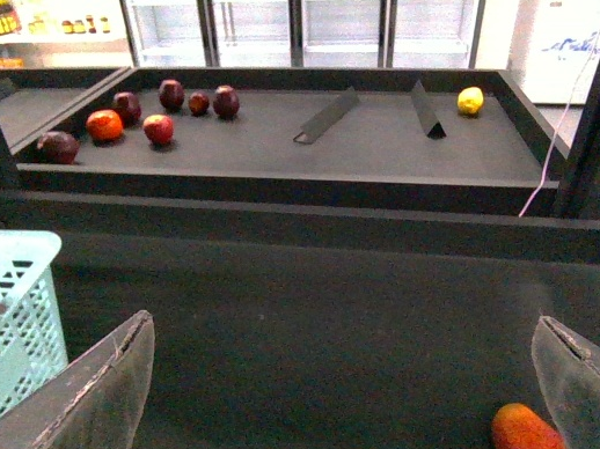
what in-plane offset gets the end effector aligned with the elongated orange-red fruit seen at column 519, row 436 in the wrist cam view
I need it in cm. 20.0 cm to the right, 32.9 cm down.
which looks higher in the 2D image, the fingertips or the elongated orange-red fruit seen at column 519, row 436 The fingertips.
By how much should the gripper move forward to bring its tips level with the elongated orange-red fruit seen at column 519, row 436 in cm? 20.8 cm.
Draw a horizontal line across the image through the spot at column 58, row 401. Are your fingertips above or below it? Above.
